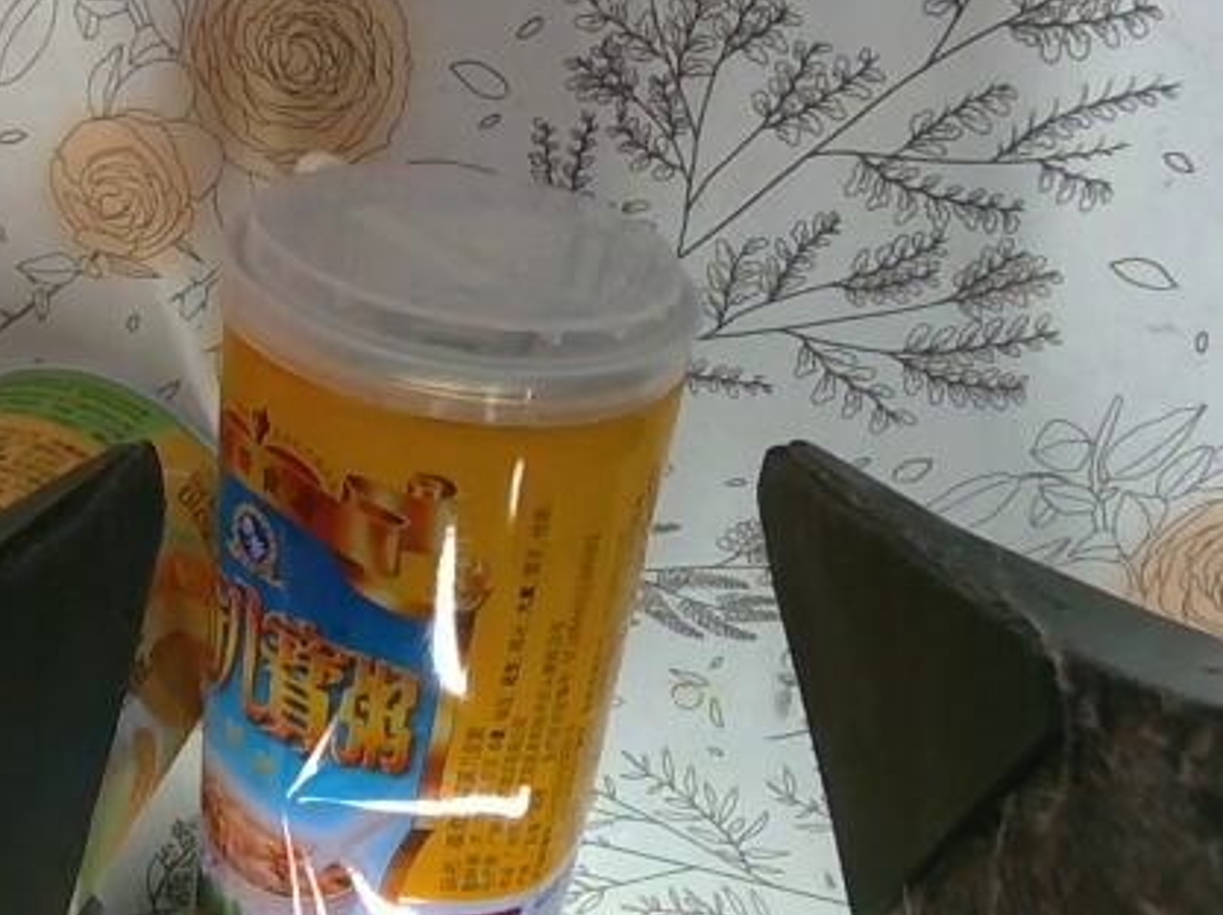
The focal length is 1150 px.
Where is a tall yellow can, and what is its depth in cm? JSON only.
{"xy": [453, 347], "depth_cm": 13.2}
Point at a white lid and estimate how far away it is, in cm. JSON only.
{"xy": [429, 288], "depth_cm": 13.6}
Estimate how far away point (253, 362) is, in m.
0.141
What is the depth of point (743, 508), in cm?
20.2
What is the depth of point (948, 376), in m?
0.186
